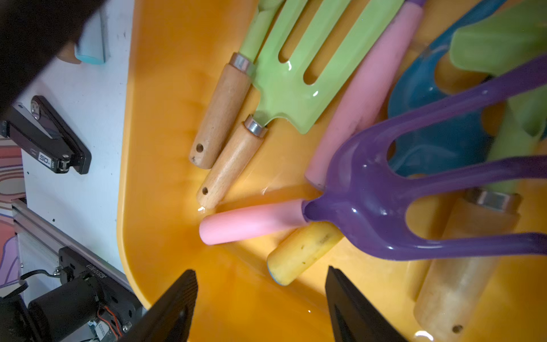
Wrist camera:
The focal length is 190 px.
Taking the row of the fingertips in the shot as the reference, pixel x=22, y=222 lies above it.
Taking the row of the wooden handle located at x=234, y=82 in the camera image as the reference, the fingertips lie below it.
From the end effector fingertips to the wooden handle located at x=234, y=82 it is 4.9 inches.
